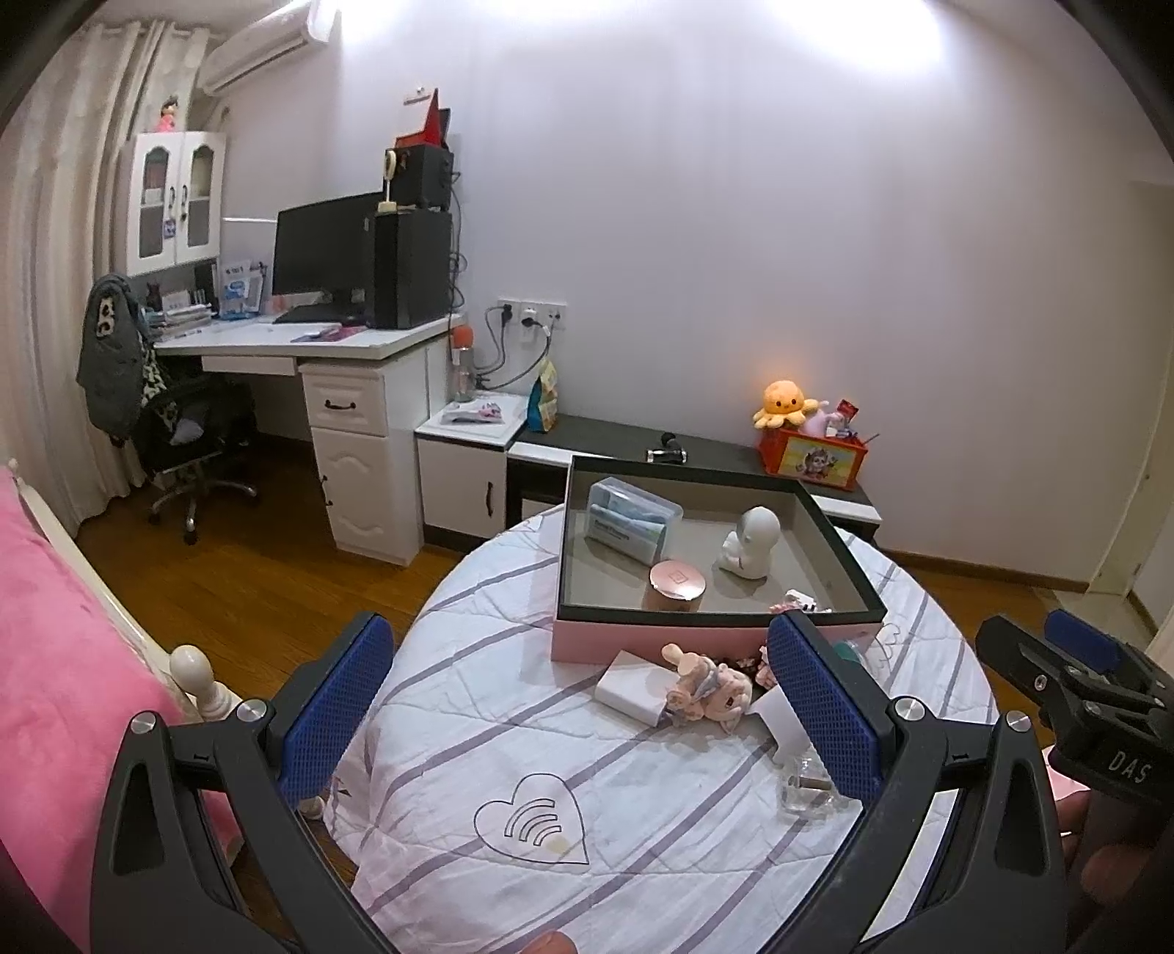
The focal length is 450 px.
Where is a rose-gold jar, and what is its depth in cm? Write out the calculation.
Location: (674, 584)
Edge pixels: (648, 581), (703, 593)
Span in the image = √((703 − 648)² + (593 − 581)²) = 56 px
Physical span ≈ 4.3 cm
Distance = focal length × physical span ÷ span in the image = 450 × 4.3 ÷ 56 = 34.6 cm
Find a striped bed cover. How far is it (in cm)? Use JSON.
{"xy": [499, 809], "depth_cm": 21.1}
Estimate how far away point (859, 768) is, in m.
0.056
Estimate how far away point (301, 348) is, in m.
1.071
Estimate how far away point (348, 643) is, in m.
0.086
